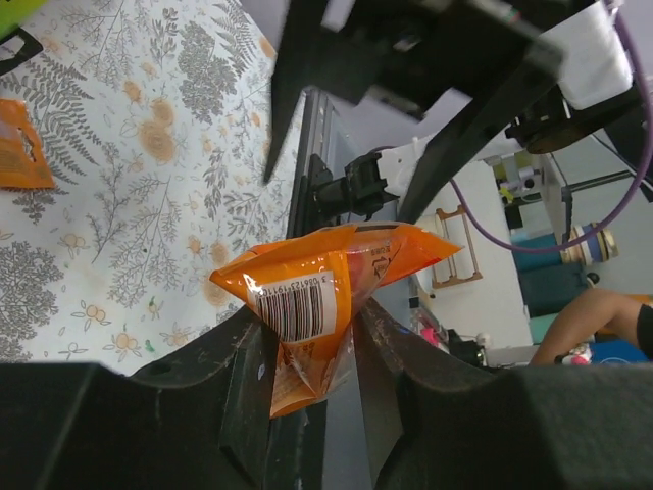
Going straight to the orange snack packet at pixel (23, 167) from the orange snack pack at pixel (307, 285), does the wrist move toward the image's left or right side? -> left
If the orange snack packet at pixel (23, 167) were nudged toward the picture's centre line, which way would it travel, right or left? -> right
